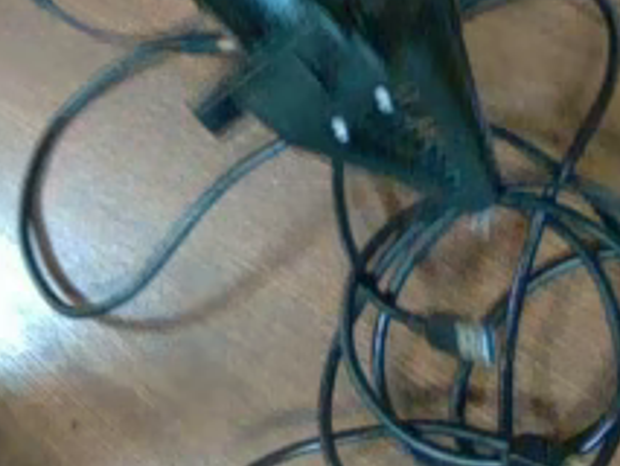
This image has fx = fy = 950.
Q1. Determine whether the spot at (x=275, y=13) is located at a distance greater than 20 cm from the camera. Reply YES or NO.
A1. YES

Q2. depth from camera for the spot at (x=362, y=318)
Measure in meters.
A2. Around 0.413 m.

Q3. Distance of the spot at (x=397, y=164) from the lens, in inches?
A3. It's roughly 13.3 in from the lens.

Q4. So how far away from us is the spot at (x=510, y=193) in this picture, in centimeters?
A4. 38.3 cm, roughly.

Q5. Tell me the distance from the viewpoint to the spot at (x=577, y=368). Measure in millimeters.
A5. That's 370 mm.

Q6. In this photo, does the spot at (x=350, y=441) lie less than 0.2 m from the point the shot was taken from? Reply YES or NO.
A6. NO

